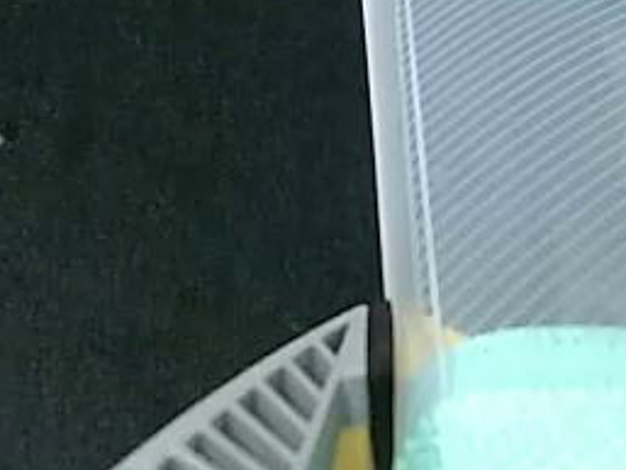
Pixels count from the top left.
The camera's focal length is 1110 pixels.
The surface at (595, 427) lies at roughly 0.103 m from the camera.
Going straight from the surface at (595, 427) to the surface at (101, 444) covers 0.179 m.
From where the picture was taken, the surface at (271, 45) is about 0.257 m away.
